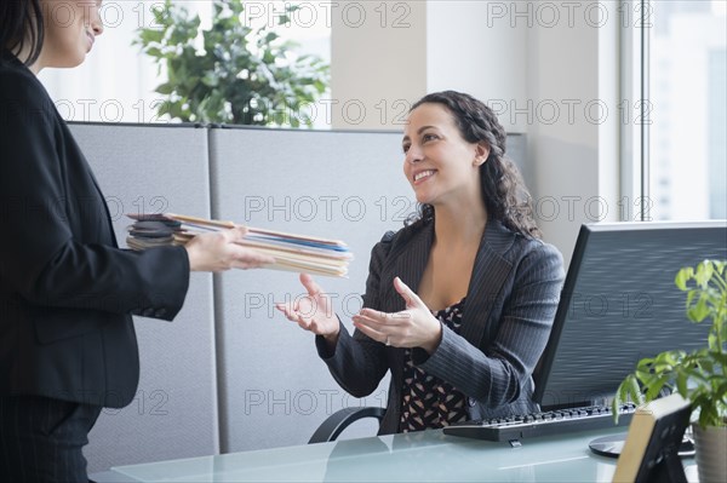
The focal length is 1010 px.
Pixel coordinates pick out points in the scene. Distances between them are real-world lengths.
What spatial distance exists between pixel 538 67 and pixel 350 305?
1.13 meters

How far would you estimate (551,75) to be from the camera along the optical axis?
3418mm

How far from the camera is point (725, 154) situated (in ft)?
10.1

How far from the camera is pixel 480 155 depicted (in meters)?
2.58

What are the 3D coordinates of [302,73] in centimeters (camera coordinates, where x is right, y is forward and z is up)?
(-30, 495, 83)

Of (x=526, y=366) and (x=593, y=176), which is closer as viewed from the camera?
(x=526, y=366)

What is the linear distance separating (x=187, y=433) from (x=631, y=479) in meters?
1.72

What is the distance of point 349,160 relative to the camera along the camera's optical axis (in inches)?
118

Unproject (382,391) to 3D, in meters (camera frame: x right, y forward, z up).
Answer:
(0.06, 3.08, -0.46)

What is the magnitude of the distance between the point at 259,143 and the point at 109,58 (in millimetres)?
3735

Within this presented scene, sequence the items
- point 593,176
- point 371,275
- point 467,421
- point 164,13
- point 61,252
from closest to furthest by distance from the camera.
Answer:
point 61,252 → point 467,421 → point 371,275 → point 593,176 → point 164,13

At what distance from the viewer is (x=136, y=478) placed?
1.66 meters

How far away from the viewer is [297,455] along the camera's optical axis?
1.81 meters

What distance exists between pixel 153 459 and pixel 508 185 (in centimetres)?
121

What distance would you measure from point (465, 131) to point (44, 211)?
4.31ft

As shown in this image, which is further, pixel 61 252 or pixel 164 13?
pixel 164 13

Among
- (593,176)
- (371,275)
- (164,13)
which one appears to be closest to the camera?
(371,275)

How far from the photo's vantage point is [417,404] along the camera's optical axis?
2.31 meters

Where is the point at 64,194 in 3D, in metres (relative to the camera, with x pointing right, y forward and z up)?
(-0.46, 1.54, 0.07)

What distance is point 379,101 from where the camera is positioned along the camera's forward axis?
3.56 meters

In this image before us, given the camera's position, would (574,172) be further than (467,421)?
Yes

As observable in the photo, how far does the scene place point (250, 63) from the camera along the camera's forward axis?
4781 mm

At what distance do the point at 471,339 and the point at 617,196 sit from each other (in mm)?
1232
